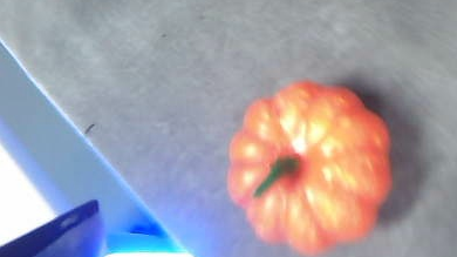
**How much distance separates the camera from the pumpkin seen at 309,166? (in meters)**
0.251 meters

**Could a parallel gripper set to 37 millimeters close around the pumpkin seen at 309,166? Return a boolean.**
false

